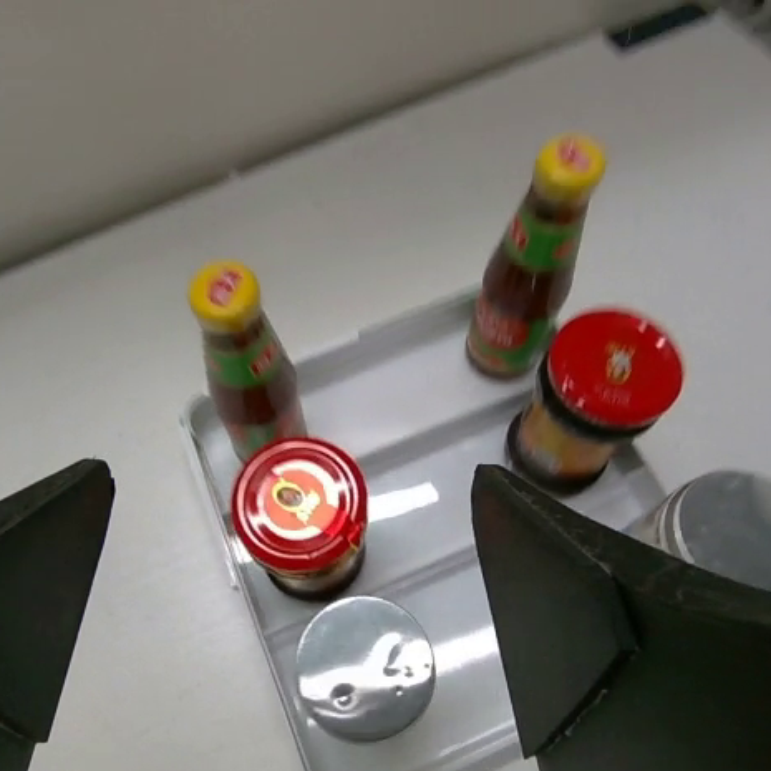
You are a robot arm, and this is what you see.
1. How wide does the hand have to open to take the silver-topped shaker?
57 mm.
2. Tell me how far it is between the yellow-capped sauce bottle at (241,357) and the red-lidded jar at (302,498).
77 mm.
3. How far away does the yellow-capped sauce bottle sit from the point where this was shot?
328 mm.
